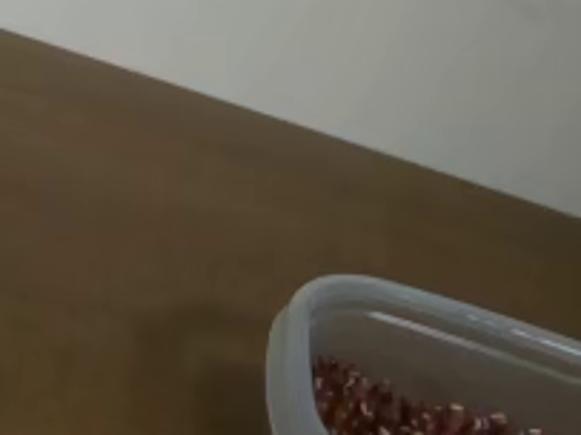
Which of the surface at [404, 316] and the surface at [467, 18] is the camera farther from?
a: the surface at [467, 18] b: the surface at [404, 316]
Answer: a: the surface at [467, 18]
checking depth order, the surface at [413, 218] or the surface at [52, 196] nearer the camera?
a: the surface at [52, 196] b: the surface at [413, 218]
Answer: a: the surface at [52, 196]
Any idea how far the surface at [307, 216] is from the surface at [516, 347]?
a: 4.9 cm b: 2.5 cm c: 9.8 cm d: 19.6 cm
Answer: d: 19.6 cm
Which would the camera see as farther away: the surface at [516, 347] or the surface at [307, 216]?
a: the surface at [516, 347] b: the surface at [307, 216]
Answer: b: the surface at [307, 216]
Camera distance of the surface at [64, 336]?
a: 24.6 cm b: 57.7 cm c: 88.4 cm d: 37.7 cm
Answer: d: 37.7 cm
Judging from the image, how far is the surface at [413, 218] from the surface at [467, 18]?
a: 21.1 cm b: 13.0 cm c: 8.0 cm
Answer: b: 13.0 cm
